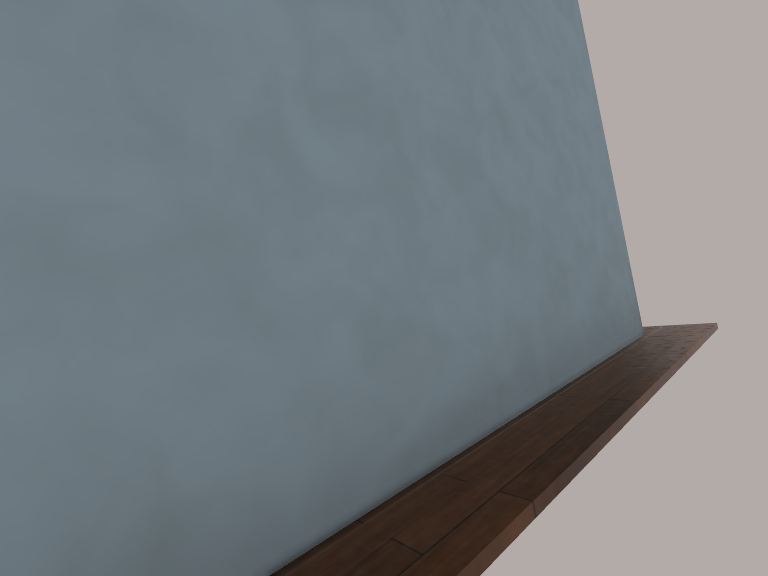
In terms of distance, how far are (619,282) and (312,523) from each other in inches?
115.38

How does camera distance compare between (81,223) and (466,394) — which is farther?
(466,394)

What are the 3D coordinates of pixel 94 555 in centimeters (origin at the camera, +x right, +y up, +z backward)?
(-62.4, -57.7, -83.5)

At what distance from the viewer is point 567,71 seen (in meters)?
2.98

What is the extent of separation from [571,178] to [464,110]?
47.17 inches

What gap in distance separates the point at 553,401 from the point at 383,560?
1.35 metres

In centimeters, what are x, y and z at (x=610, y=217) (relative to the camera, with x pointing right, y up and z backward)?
(184.1, 57.3, -314.6)

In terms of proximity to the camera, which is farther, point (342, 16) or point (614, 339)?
point (614, 339)

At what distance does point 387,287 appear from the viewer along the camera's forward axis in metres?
1.48

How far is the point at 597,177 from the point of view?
308.1 centimetres

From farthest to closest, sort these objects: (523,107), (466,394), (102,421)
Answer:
(523,107), (466,394), (102,421)

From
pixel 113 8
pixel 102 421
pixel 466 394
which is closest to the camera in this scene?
pixel 102 421

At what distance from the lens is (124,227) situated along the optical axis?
3.127ft

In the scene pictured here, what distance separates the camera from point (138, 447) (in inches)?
35.86

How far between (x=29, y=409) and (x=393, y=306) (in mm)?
1049

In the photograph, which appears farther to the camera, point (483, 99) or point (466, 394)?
point (483, 99)

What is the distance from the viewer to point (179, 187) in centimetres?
104.8

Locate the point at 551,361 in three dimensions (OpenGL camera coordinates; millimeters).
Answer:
(958, -420, -2213)

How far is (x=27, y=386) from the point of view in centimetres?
80.3

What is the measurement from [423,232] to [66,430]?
1.31 meters

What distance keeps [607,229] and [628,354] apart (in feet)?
3.26

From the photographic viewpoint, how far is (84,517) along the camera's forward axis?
0.83 meters

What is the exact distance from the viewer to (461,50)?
2.05m
